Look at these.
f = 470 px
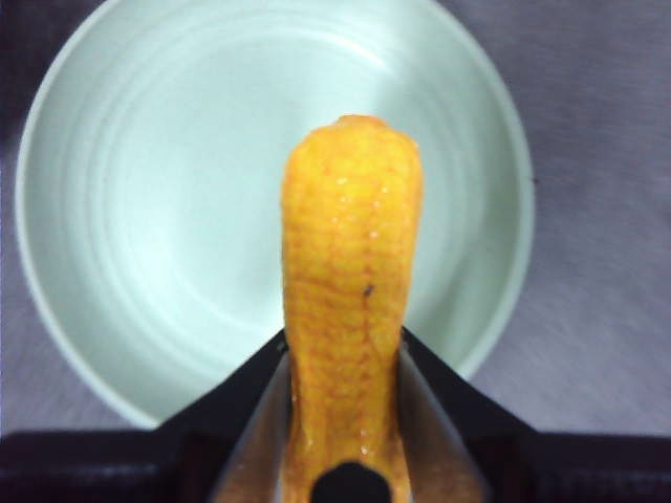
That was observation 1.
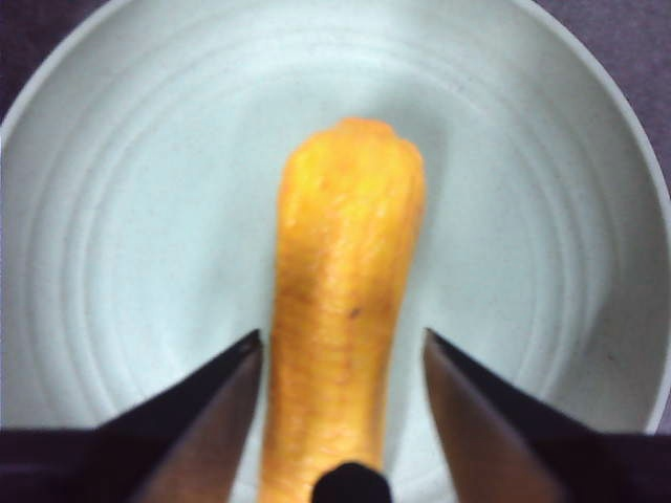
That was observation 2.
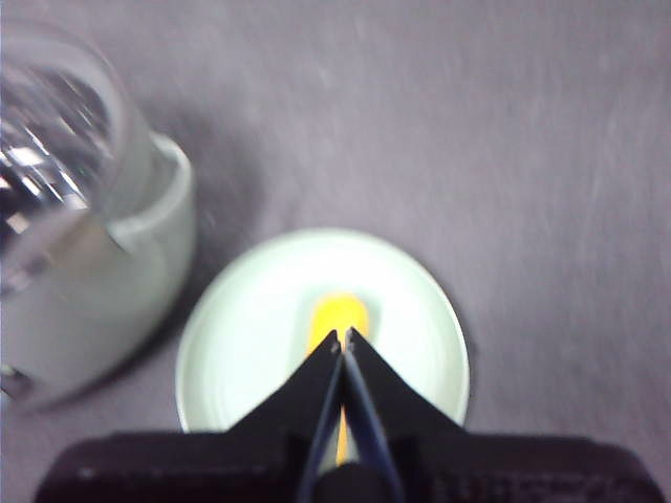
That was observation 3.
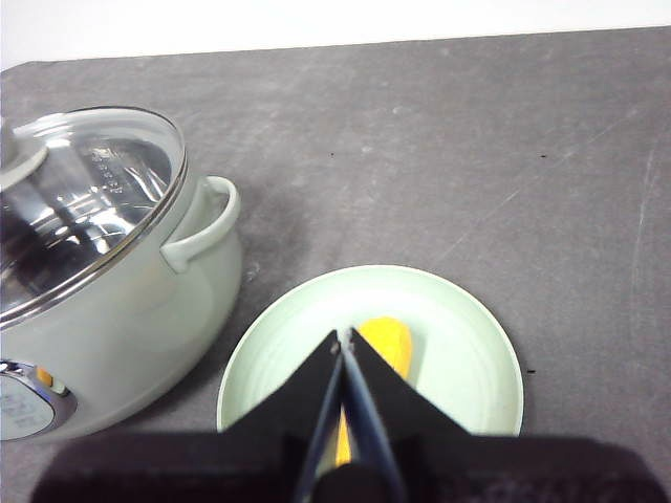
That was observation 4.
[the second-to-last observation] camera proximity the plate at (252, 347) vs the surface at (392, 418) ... The surface at (392, 418).
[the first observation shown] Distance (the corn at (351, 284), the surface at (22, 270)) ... 7.0 inches.
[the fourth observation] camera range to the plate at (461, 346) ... 13.4 inches.
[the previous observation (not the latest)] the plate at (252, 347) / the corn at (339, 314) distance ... 3.1 inches.
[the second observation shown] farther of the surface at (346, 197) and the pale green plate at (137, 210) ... The pale green plate at (137, 210).
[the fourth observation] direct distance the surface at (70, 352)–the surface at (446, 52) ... 23.9 inches.
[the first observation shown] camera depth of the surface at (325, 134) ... 4.2 inches.
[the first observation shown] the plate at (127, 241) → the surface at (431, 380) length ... 6.2 inches.
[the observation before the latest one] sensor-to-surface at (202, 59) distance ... 21.6 inches.
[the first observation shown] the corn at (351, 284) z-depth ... 4.0 inches.
